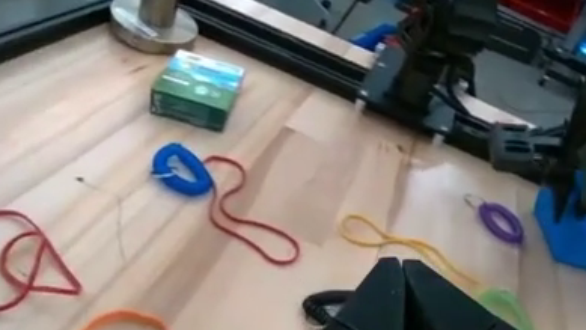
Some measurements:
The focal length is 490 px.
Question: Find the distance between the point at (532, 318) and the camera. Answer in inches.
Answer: 15.6 inches.

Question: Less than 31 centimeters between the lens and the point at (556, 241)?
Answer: No.

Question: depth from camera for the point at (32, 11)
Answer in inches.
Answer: 92.5 inches.

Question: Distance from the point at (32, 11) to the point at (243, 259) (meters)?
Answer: 2.376 meters.

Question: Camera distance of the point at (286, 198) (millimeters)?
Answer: 443 millimeters.

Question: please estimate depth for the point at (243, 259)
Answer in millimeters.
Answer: 373 millimeters.

